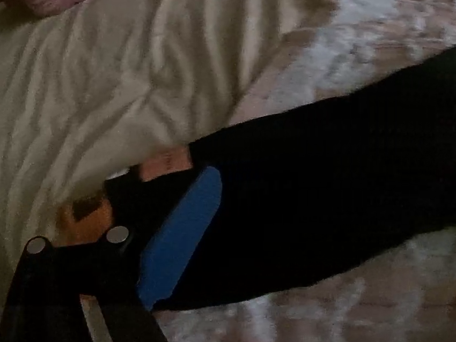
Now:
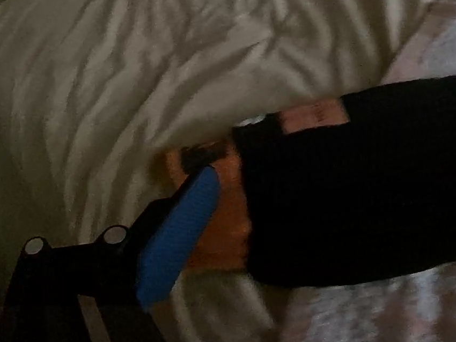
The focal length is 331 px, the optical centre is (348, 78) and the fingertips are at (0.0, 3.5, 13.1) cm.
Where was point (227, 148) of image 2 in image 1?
[101, 199]
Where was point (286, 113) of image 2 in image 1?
[144, 164]
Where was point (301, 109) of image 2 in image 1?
[157, 158]
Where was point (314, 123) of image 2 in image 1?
[165, 170]
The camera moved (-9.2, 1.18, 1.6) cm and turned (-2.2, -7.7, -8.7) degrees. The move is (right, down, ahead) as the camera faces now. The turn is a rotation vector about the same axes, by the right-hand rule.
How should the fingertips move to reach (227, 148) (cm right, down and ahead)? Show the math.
Match in image 1: (101, 199)
Lens distortion: too large to triangulate
Estimated depth ~ 19.3 cm
Right of the camera ~ -7.5 cm
Down from the camera ~ 4.4 cm
From the fingertips = (right, down, depth) - fingertips = (-7.5, 4.4, 19.3) - (0.0, 3.5, 13.1) = (-7.5, 0.9, 6.2) cm
Between the fingers? no
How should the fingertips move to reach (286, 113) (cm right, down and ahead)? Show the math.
Match in image 1: (144, 164)
Lens distortion: too large to triangulate
Estimated depth ~ 21.8 cm
Right of the camera ~ -4.2 cm
Down from the camera ~ 2.4 cm
From the fingertips = (right, down, depth) - fingertips = (-4.2, 2.4, 21.8) - (0.0, 3.5, 13.1) = (-4.2, -1.1, 8.7) cm
Between the fingers? no
